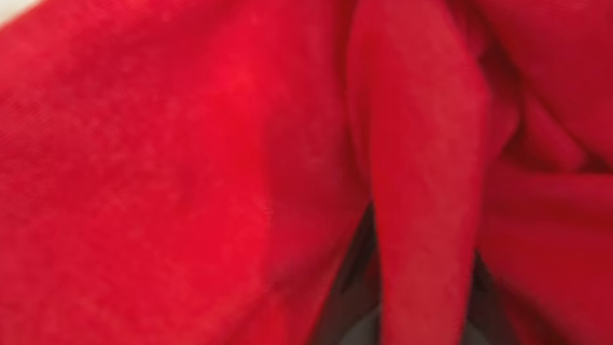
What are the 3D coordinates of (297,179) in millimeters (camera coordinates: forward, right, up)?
(99, -1, -1)

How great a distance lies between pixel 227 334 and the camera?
0.306 ft

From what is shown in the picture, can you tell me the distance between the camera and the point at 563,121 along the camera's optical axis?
9.0cm

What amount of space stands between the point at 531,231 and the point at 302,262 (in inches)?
1.67

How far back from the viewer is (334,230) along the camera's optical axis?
98 millimetres

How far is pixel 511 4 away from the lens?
0.08 metres

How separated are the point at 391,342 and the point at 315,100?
0.04 meters

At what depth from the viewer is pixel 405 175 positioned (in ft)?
0.25

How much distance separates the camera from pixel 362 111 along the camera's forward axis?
0.09 metres

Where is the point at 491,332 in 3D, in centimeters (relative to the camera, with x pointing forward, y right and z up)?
(7.0, 2.6, -2.3)

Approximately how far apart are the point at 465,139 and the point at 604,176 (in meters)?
0.03

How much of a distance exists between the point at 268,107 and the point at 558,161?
0.179ft

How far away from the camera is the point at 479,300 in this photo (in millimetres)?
76

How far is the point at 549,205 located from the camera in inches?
3.53

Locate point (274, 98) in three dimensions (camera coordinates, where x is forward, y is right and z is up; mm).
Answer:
(98, -5, 13)

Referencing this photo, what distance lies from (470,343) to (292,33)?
62 mm

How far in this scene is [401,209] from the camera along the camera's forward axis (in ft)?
0.25
